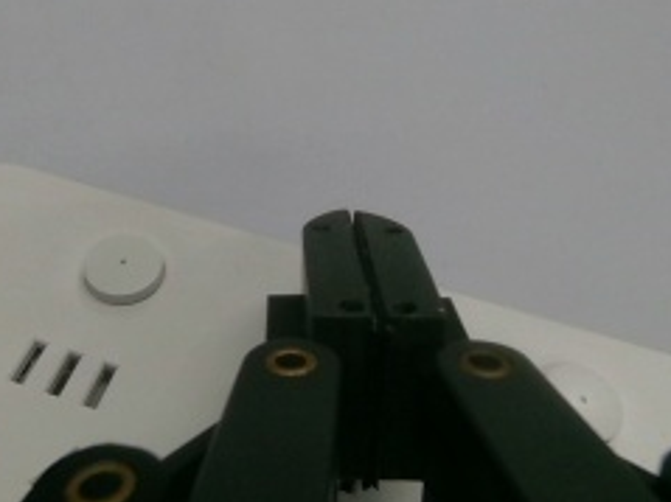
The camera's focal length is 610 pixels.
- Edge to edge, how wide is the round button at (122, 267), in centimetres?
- 1.4 centimetres.
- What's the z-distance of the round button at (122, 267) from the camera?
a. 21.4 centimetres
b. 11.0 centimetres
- b
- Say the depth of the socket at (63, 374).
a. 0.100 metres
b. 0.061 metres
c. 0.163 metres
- a
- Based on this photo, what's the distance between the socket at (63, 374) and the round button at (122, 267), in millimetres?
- 21 millimetres.
